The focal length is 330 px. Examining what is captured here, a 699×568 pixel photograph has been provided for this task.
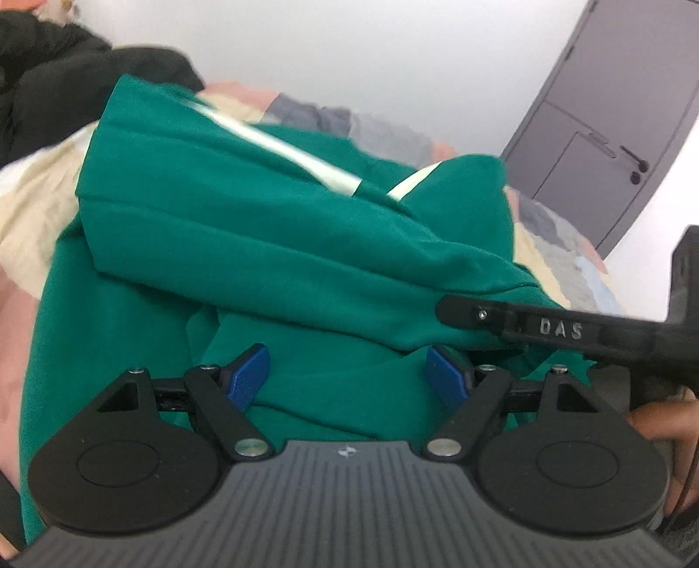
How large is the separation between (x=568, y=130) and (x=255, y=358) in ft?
5.41

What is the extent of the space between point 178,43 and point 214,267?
4.664 feet

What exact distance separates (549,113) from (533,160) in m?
0.28

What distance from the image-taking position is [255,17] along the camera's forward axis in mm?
965

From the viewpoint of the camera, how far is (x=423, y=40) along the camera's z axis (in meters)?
1.13

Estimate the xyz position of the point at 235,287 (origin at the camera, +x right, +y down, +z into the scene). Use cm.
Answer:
(-5.6, 0.6, 15.0)

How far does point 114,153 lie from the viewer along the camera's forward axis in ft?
0.48

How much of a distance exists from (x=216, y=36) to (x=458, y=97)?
112.8cm

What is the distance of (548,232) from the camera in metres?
0.62

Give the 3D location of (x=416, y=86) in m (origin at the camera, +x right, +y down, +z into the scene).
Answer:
(0.295, -0.858, 1.280)

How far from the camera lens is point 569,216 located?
1159mm

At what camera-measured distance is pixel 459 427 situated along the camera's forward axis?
0.07 metres

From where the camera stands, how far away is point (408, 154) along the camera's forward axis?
52.3cm

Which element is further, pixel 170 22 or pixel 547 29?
pixel 547 29

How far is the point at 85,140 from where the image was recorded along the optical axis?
0.25 metres

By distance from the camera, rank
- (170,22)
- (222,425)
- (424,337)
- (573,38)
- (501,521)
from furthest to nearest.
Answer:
1. (573,38)
2. (170,22)
3. (424,337)
4. (222,425)
5. (501,521)

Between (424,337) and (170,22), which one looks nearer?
(424,337)

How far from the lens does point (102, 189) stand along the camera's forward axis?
14.5cm

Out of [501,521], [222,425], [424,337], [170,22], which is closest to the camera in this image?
[501,521]

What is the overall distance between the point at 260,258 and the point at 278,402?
0.07 metres

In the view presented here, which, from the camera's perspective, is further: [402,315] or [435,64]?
[435,64]

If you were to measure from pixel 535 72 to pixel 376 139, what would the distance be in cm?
142.6

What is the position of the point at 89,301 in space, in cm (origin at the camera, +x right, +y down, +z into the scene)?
(-16.8, 1.7, 15.9)
